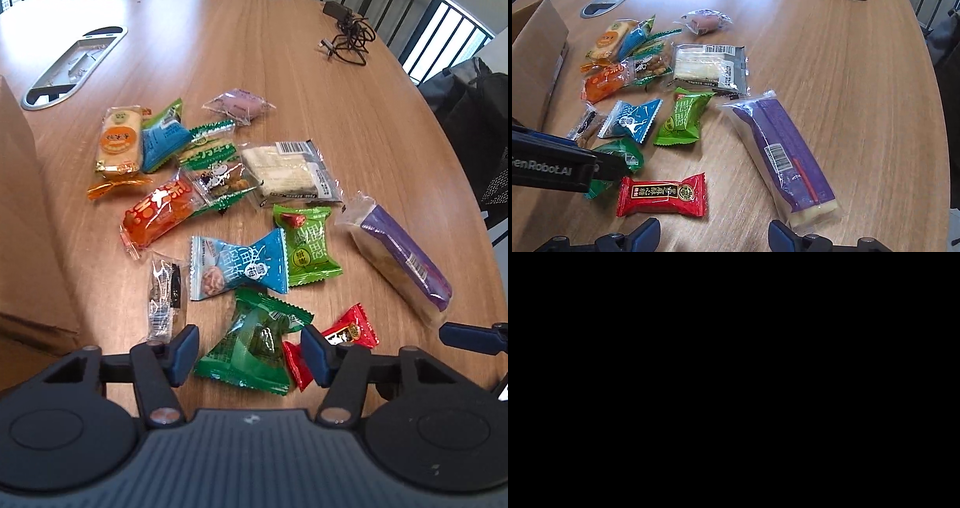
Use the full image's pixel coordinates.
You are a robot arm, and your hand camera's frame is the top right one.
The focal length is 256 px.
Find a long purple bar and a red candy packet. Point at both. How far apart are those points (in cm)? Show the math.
Long purple bar: pixel (785, 155), depth ≈ 18.7 cm
Red candy packet: pixel (663, 198), depth ≈ 19.2 cm
Difference in the image plane ≈ 9.8 cm
Depth difference = 19.2 - 18.7 = 0.5 cm
Straight-line distance = √(difference in the image plane² + depth difference²) = √(9.8² + 0.5²) = 9.8 cm
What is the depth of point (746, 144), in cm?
22.1
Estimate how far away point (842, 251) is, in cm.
8.7
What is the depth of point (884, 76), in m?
0.261
